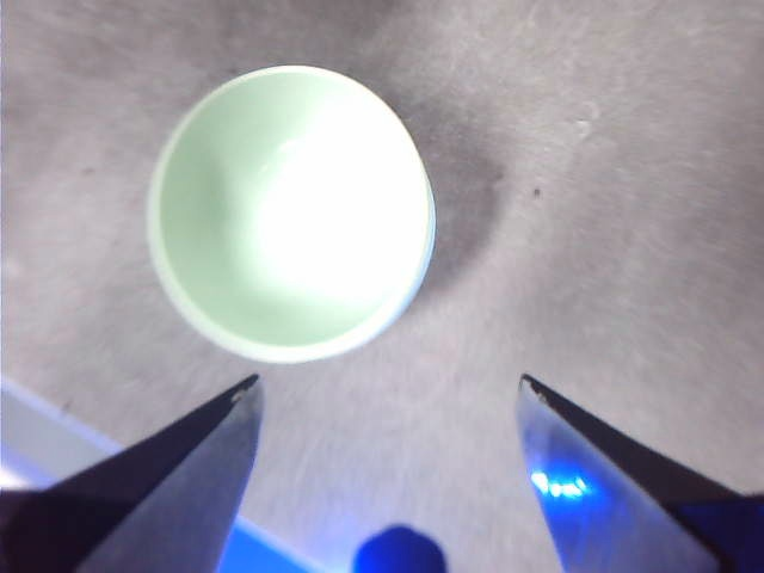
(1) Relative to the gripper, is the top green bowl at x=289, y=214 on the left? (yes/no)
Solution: yes
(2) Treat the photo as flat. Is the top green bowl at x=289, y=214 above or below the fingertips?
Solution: above
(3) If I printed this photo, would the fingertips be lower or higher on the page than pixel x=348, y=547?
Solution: higher
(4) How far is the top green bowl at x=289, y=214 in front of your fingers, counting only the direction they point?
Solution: roughly 21.3 centimetres
